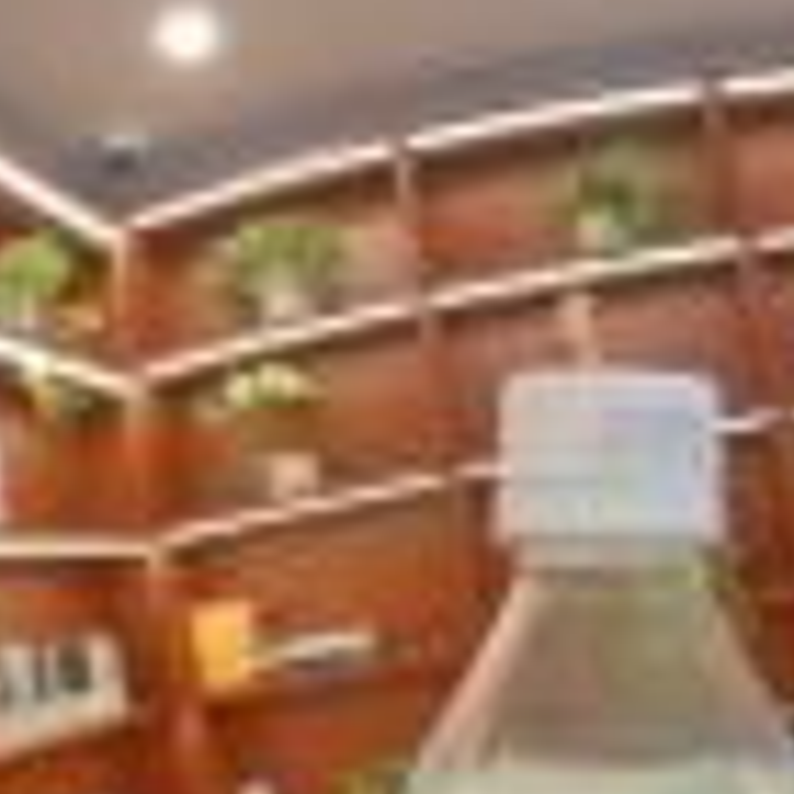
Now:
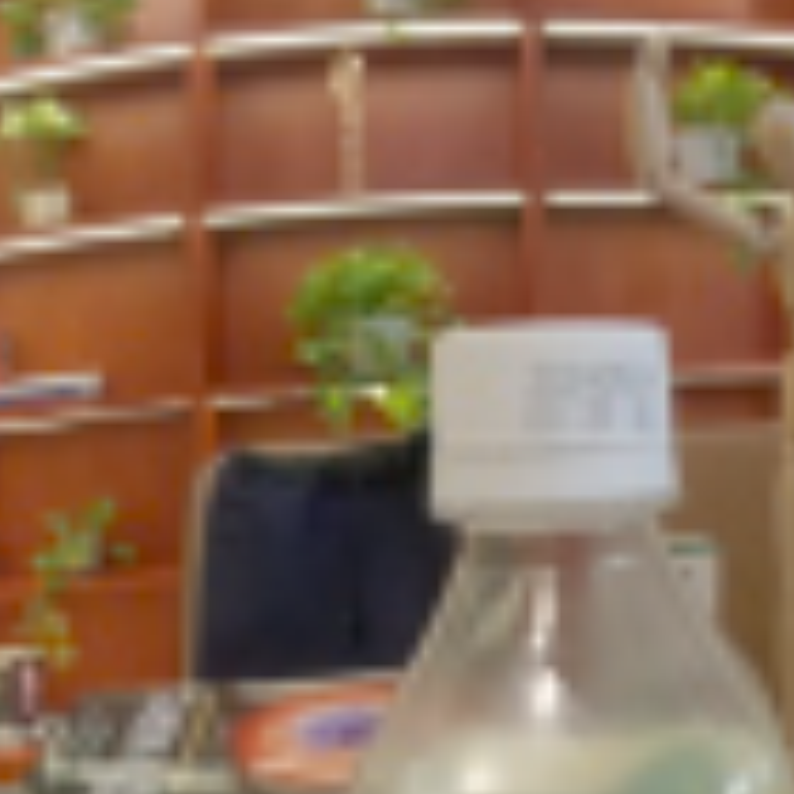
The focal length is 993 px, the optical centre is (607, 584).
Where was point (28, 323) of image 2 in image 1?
[289, 588]
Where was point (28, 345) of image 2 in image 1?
[292, 610]
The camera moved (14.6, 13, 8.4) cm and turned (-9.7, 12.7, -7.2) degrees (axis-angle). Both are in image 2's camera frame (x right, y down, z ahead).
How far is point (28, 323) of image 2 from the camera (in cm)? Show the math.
Match in image 1: (289, 588)
Lens distortion: too large to triangulate
Depth by eye ≈ 218.8 cm
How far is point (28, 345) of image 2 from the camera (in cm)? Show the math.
Match in image 1: (292, 610)
Lens distortion: too large to triangulate
Depth by eye ≈ 220.2 cm
